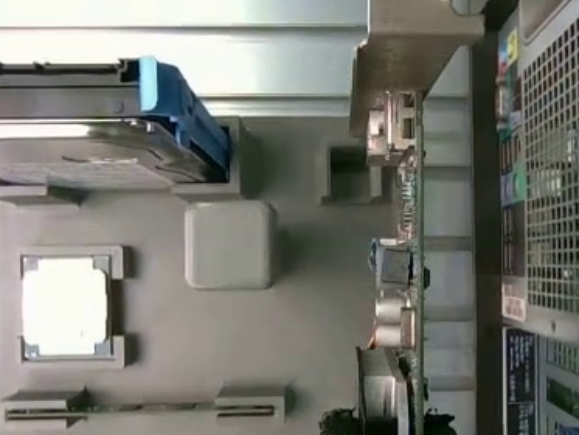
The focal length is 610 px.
The gpu at 399,266 or the perforated case wall at 567,142: which one is farther away from the camera?
a: the gpu
b: the perforated case wall
Answer: b
Please report the distance between the lens and the spot at pixel 308,300.
a: 96 cm
b: 163 cm
c: 57 cm
d: 33 cm
Answer: d
Give the range difference of the spot at pixel 326,134 relative to the spot at pixel 565,95.
a: 11 cm
b: 5 cm
Answer: a
Between the perforated case wall at 567,142 and the gpu at 399,266, what's the distance?
a: 4 cm
b: 7 cm
c: 12 cm
d: 2 cm
Answer: c
What is the depth value of the spot at pixel 6,368?
a: 34 cm
b: 16 cm
Answer: a
